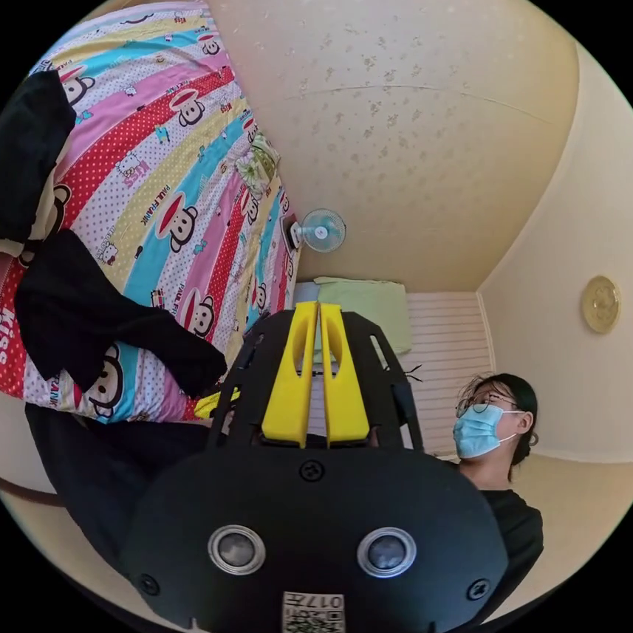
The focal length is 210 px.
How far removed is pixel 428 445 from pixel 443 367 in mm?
862

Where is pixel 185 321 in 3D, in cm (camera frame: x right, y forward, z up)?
(-43.3, 61.0, -2.1)

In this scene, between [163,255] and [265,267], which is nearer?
[163,255]

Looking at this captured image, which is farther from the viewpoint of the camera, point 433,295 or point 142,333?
point 433,295

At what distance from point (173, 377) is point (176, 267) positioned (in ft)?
1.134

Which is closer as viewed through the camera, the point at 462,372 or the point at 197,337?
the point at 197,337

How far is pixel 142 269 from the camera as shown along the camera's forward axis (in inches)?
17.60

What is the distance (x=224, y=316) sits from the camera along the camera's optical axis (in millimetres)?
809

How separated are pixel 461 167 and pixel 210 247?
1.640 meters

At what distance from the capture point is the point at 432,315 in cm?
220.4

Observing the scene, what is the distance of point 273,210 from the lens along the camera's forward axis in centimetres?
125.6

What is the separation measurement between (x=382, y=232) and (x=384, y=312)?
0.852 metres

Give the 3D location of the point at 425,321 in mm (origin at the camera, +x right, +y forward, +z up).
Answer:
(1264, 2200, -69)

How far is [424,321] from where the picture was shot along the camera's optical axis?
2204 millimetres

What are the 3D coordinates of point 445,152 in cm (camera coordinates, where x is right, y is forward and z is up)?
(85.5, 93.8, 108.1)

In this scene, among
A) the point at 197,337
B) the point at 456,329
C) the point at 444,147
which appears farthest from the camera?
the point at 456,329

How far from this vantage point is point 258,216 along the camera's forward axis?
3.518 feet

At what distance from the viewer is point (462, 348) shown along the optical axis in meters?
1.981

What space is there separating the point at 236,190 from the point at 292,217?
730 millimetres

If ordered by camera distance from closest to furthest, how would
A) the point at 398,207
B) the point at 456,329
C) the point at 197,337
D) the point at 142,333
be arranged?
1. the point at 142,333
2. the point at 197,337
3. the point at 398,207
4. the point at 456,329

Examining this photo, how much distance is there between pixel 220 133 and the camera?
65.7cm

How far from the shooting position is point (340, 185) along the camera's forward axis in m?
1.326

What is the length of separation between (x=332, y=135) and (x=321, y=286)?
1533mm
